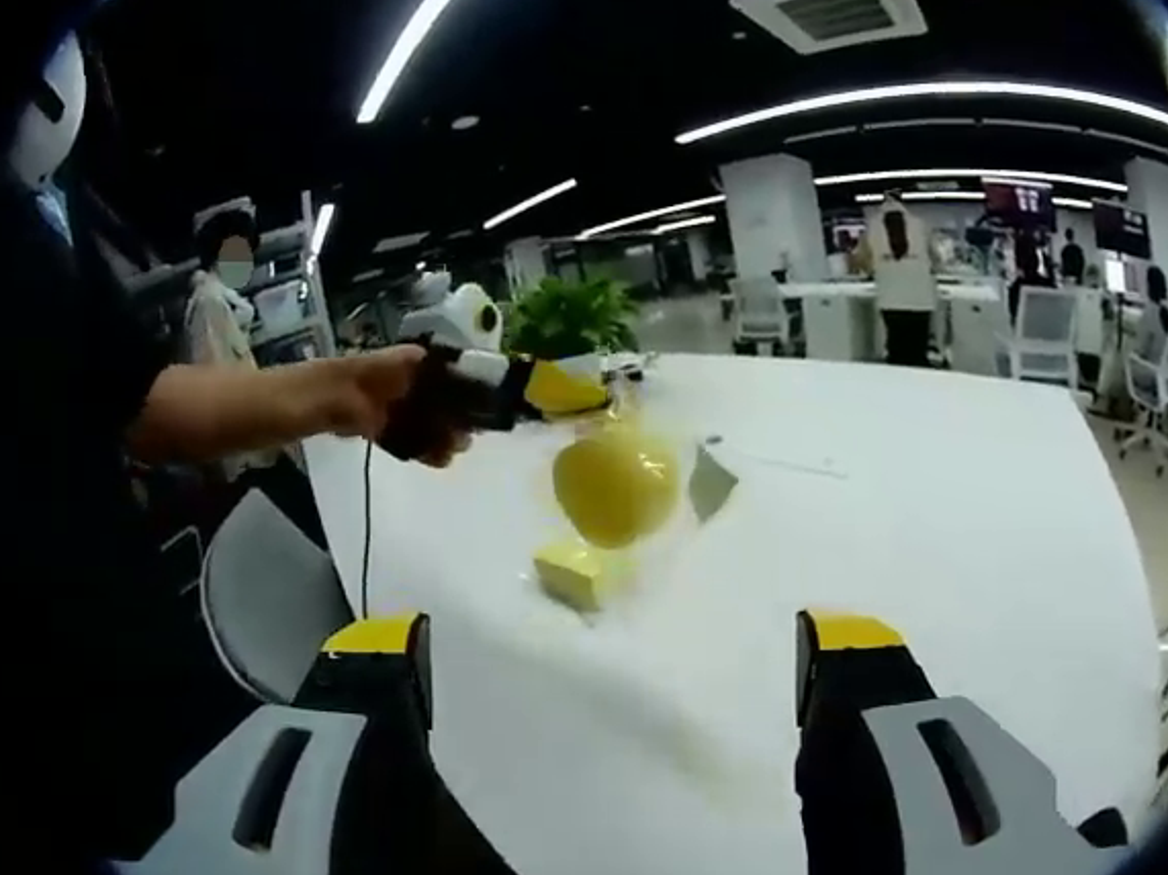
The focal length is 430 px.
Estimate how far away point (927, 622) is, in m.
0.264
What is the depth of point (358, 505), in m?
0.711
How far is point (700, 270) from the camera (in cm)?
520.8
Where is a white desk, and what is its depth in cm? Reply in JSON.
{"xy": [915, 538], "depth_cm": 36.5}
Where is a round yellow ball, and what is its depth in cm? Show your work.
Pixel: (612, 485)
Edge pixels: (567, 518), (672, 447)
Apparent size = √((672 − 567)² + (518 − 447)²) = 127 px
Actual size ≈ 7.0 cm
Distance from the camera = focal length × actual size ÷ apparent size = 430 × 7.0 ÷ 127 = 23.7 cm
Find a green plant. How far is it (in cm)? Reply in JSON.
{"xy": [577, 317], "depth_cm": 93.7}
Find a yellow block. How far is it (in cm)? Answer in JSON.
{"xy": [584, 571], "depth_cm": 38.6}
